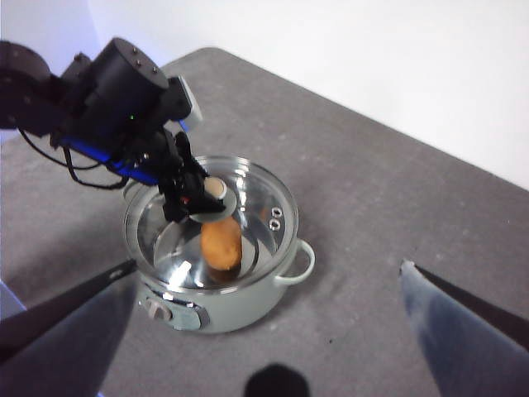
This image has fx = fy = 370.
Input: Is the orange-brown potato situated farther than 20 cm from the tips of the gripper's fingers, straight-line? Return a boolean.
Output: True
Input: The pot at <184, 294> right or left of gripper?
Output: Left.
